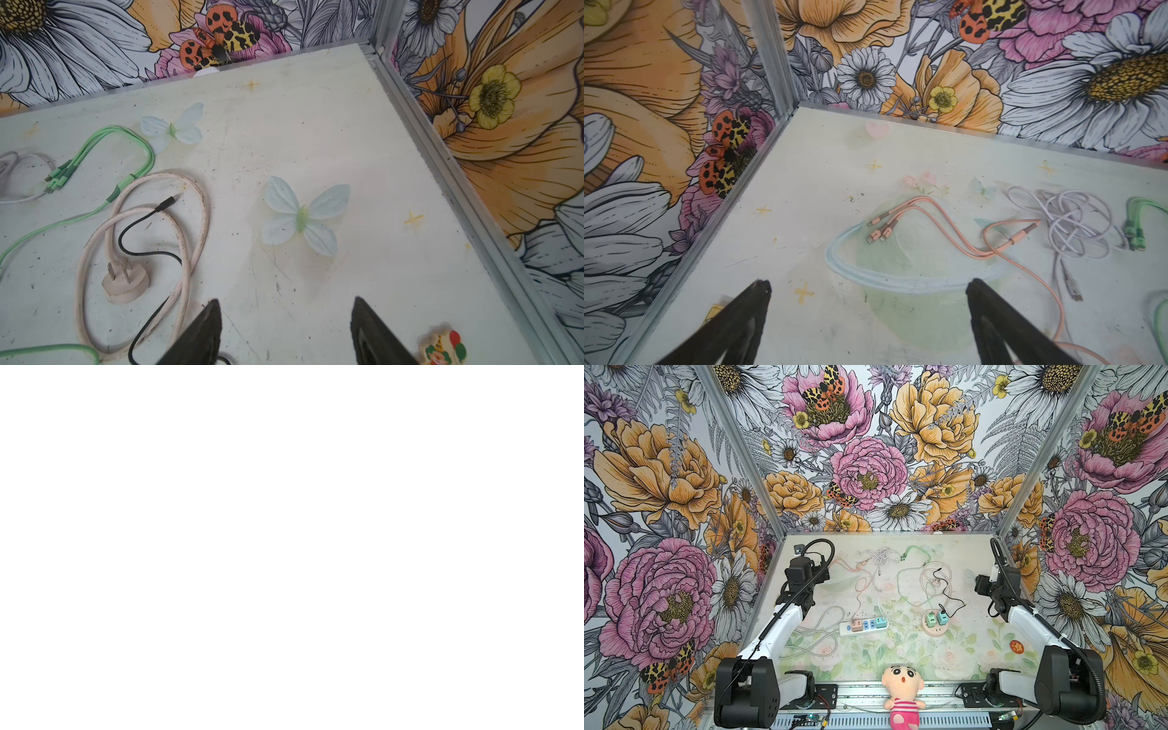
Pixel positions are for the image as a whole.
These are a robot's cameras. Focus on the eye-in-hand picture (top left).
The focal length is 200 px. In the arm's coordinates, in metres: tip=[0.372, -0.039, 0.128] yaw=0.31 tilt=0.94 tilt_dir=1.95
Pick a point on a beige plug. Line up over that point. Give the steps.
Beige plug: at (125, 283)
Where the gripper would land: (295, 306)
Gap right in the image ≈ -0.168 m
Gap up in the image ≈ 0.020 m
Image right, in the arm's axes = (cos(yaw), sin(yaw)) = (cos(0.31), sin(0.31)) = (0.952, 0.305)
Image up, in the arm's axes = (-sin(yaw), cos(yaw)) = (-0.305, 0.952)
Move = gap right * image right + gap up * image up = -0.168 * (0.952, 0.305) + 0.020 * (-0.305, 0.952) = (-0.166, -0.032) m
Goal = tip + move = (0.372, -0.039) + (-0.166, -0.032) = (0.206, -0.071) m
Distance to move = sqrt((-0.166)^2 + (-0.032)^2) = 0.169 m
Lined up already (within 0.02 m)? 0.169 >= 0.02, so no
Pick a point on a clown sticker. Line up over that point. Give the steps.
Clown sticker: at (443, 349)
Where the gripper would land: (295, 306)
Gap right in the image ≈ 0.123 m
Gap up in the image ≈ -0.031 m
Image right, in the arm's axes = (cos(yaw), sin(yaw)) = (cos(0.31), sin(0.31)) = (0.952, 0.305)
Image up, in the arm's axes = (-sin(yaw), cos(yaw)) = (-0.305, 0.952)
Move = gap right * image right + gap up * image up = 0.123 * (0.952, 0.305) + (-0.031) * (-0.305, 0.952) = (0.127, 0.008) m
Goal = tip + move = (0.372, -0.039) + (0.127, 0.008) = (0.499, -0.031) m
Distance to move = sqrt(0.127^2 + 0.008^2) = 0.127 m
Lined up already (within 0.02 m)? 0.127 >= 0.02, so no
